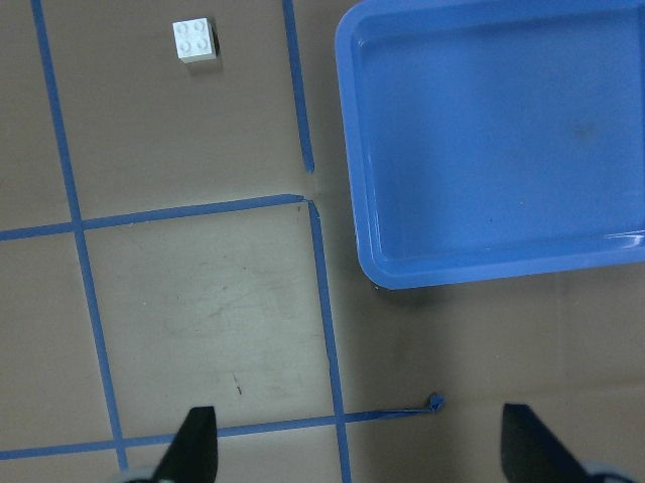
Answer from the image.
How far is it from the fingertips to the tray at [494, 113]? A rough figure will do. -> I'd put it at 379mm.
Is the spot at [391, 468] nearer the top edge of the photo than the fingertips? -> No.
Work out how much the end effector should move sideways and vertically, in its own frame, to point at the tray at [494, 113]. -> Shift 153mm to the right and 153mm up.
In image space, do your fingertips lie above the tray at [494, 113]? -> No.
